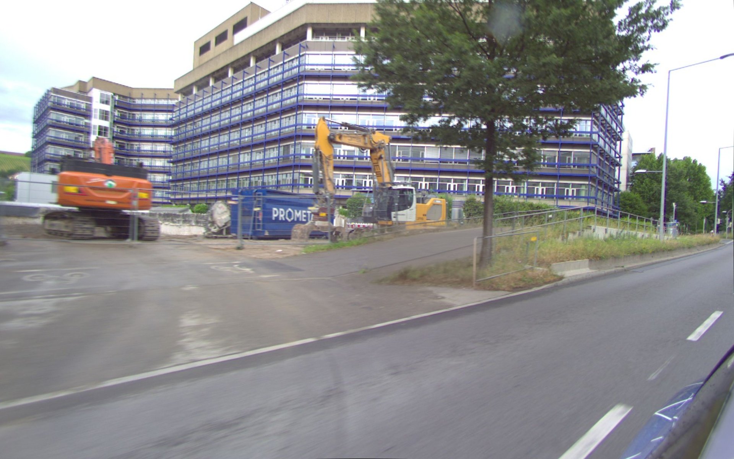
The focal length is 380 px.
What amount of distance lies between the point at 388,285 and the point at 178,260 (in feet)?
19.5

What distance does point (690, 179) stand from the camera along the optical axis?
71.7 meters

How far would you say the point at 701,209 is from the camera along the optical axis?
7887cm

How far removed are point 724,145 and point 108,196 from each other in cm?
6266

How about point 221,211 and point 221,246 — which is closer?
point 221,246

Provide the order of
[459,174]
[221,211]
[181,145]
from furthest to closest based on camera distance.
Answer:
[181,145] → [459,174] → [221,211]

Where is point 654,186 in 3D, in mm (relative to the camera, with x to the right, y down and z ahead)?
(60527, -7584, 78471)

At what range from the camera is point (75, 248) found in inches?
459

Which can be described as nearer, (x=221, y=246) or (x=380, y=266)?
(x=380, y=266)

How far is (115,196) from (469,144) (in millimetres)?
12551

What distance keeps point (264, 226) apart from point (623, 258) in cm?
1607

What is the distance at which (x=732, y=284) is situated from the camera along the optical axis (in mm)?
10453

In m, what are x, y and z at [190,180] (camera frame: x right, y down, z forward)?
(-32.56, -8.20, 72.12)

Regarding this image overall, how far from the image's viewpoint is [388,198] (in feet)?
60.4

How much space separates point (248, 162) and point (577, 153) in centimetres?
4567

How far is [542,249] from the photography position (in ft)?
40.0

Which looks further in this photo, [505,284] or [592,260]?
[592,260]

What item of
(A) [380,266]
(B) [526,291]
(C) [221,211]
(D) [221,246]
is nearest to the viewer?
(B) [526,291]

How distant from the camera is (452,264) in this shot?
952 cm

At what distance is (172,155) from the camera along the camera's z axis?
79.8m

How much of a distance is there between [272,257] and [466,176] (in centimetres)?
3941

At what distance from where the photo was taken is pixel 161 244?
1428cm

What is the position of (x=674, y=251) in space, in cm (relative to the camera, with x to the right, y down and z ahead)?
(1797, 146, 2185)
